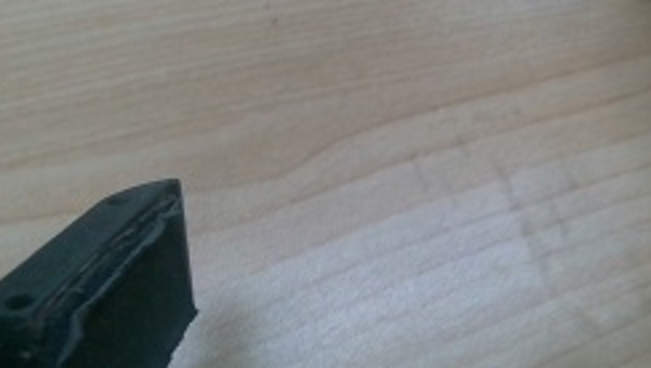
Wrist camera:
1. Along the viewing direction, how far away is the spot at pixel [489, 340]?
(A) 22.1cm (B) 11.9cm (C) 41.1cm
B
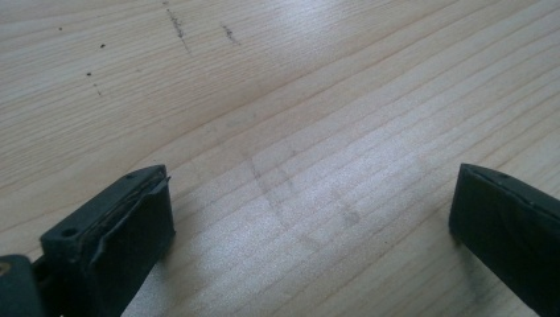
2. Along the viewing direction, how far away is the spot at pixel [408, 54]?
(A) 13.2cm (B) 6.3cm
A
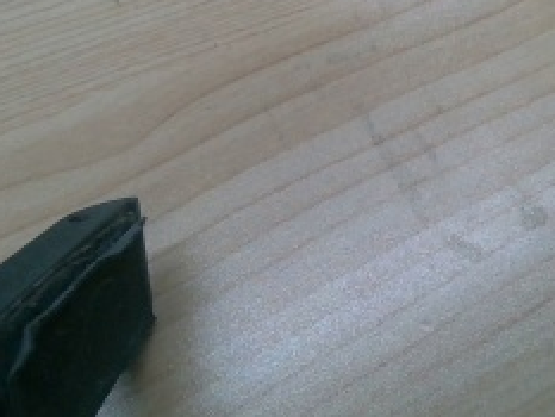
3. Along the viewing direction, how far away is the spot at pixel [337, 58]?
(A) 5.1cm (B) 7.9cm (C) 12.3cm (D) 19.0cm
C
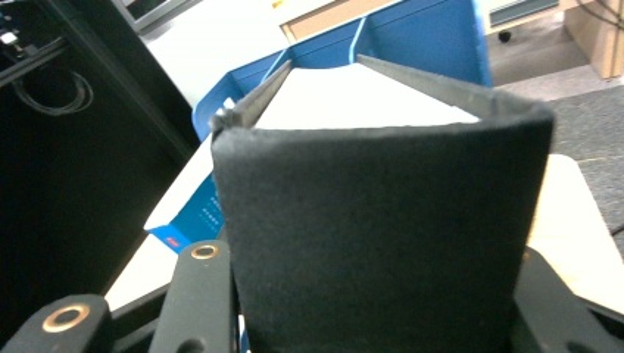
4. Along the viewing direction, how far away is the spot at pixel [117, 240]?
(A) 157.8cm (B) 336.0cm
A
